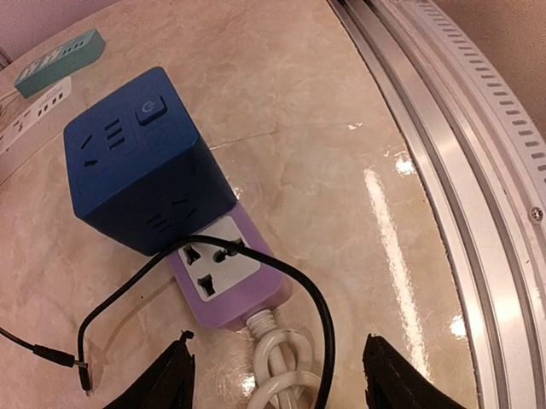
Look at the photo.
What is the two-direction offset between the gripper axis and the blue plug? Use mm. Tell me briefly. Answer: Jog 48 millimetres to the left and 47 millimetres up.
Moving forward 79 millimetres along where it's aimed, does the hand stay short of the purple power strip? Answer: no
find the forward offset of the blue plug from the fingertips along the tool axis
Use mm. Tell me briefly. Answer: 38 millimetres ahead.
How far do the fingertips need to slide left or right to match up with the purple power strip? Use mm. Tell me briefly. Answer: 4 millimetres to the left, roughly.
